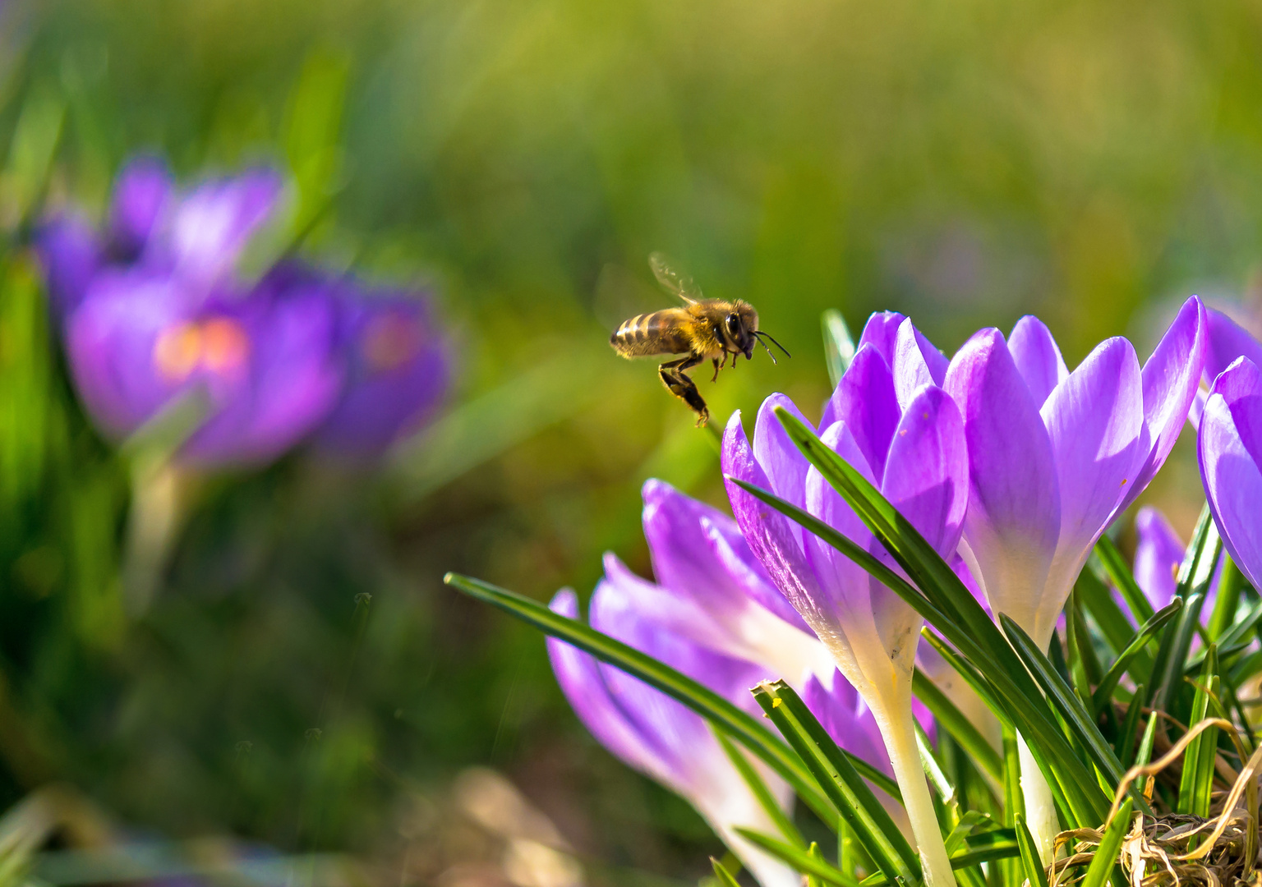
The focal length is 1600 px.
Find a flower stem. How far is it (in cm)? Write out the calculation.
Position in the image: (1038, 804)
Edge pixels: (1020, 734), (1050, 861)
Size in the image = √((1050 - 1020)² + (861 - 734)²) = 130 px
Physical size ≈ 1.3 cm
Depth = focal length × physical size / size in the image = 1600 × 1.3 / 130 = 16.0 cm
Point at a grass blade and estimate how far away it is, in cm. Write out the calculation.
Position in the image: (944, 612)
Edge pixels: (777, 407), (1107, 809)
Size in the image = √((1107 - 777)² + (809 - 407)²) = 520 px
Physical size ≈ 4.8 cm
Depth = focal length × physical size / size in the image = 1600 × 4.8 / 520 = 14.8 cm
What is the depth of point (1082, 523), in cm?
15.2
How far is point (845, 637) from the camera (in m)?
0.15
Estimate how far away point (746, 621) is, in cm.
17.9
